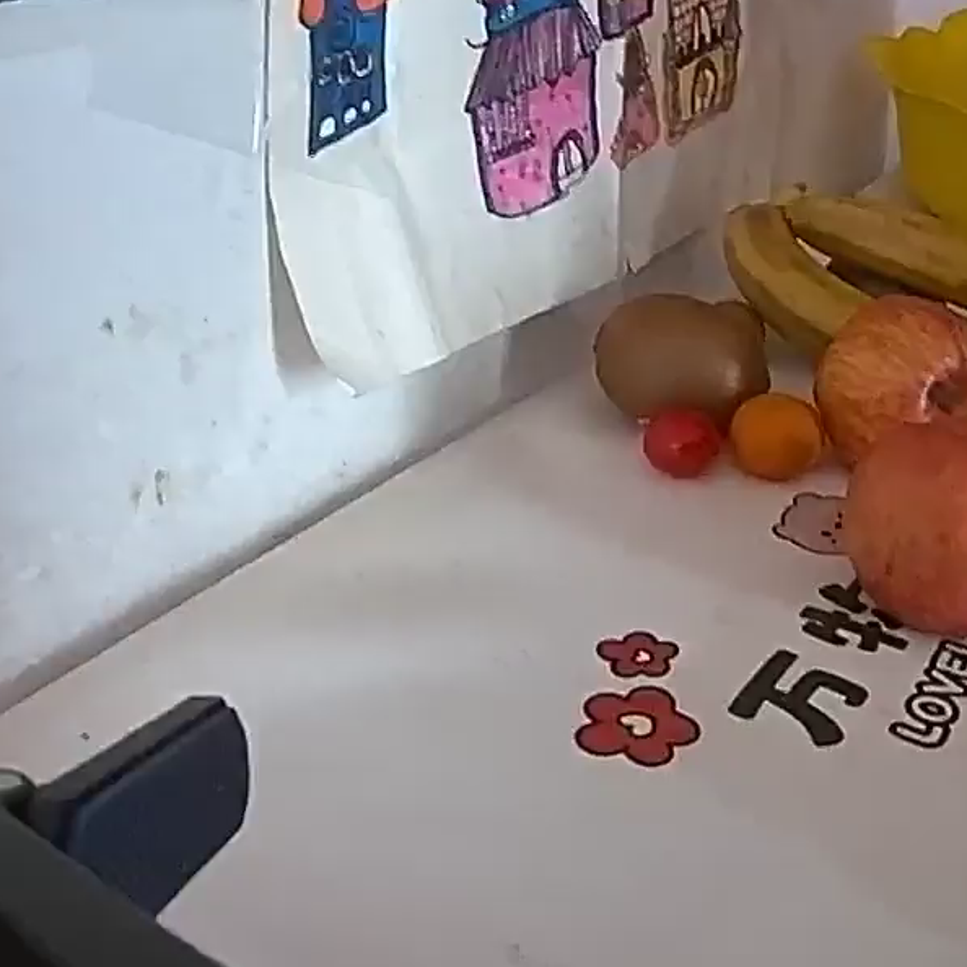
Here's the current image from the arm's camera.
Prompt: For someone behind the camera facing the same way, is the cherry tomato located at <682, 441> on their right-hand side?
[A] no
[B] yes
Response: B

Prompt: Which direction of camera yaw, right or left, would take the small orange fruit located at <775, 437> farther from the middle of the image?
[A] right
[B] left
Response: B

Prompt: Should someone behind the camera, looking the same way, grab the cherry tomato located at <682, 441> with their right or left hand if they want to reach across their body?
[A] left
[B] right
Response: A

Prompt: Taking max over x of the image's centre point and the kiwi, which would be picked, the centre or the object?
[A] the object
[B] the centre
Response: A

